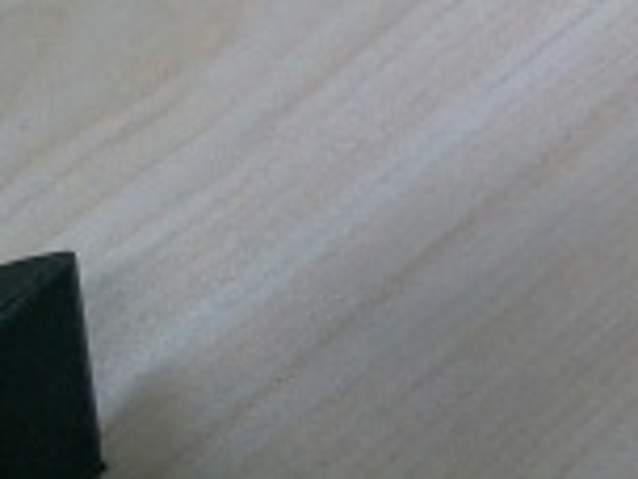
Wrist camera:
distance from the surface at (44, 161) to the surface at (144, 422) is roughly 3.7 centimeters
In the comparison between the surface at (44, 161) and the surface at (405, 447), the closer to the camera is the surface at (405, 447).
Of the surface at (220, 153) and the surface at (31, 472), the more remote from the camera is the surface at (220, 153).
